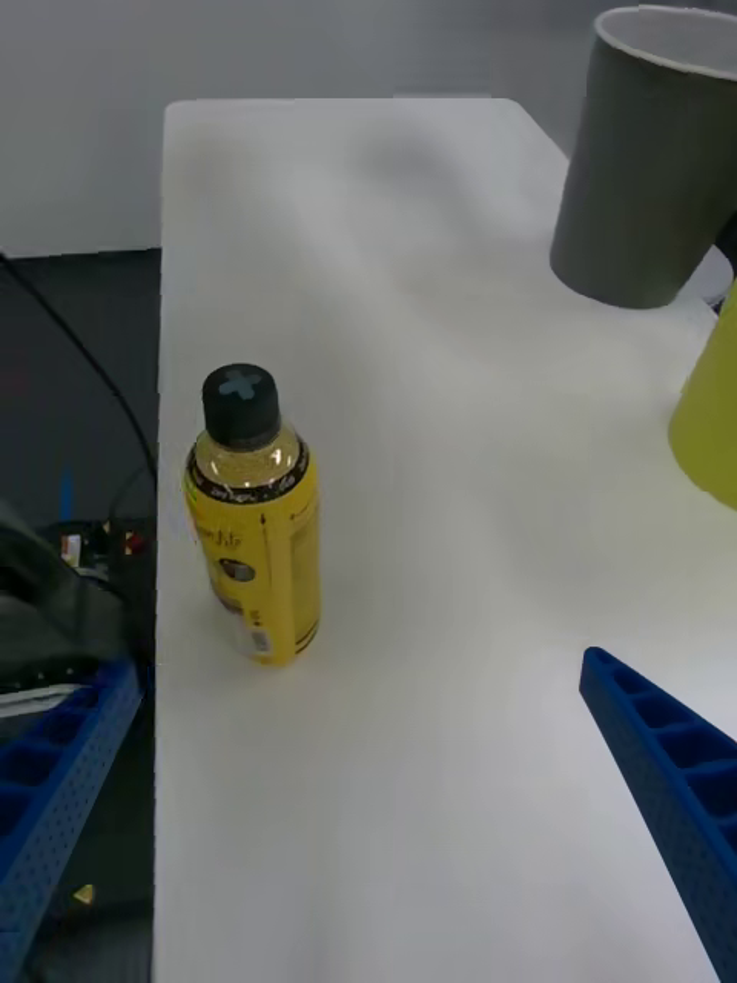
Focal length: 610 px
- Before I do anything, I need to know how wide the black cap is. Give it in cm. Tell me briefly.
- About 2.9 cm, judging by the image.
- How wide is the bottle at (252, 496), for grasping purposes in cm? Answer in a sentence.
- It measures about 5.7 cm.
- Give me the range from the camera to the black cap. Give it in cm. Answer in a sentence.
- It's about 23.5 cm away.
